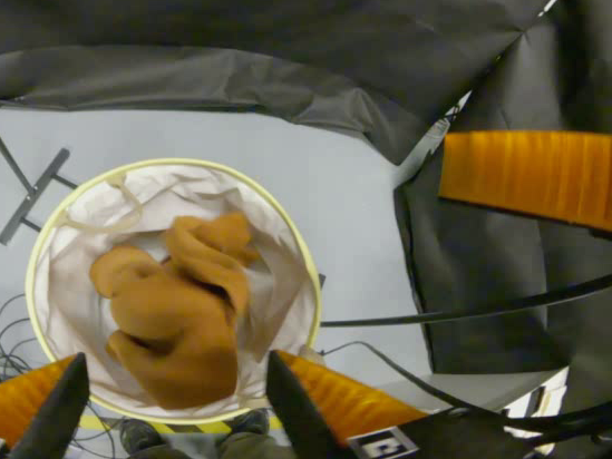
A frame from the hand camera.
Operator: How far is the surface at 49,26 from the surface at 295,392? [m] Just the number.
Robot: 0.904
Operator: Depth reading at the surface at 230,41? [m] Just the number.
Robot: 0.738
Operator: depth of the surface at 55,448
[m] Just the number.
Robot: 0.072
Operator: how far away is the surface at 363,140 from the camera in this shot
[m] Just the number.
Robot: 1.118
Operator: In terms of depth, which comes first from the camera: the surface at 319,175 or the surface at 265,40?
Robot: surface at 265,40
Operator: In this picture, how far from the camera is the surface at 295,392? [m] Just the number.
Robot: 0.122
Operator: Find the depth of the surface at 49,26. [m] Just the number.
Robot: 0.535
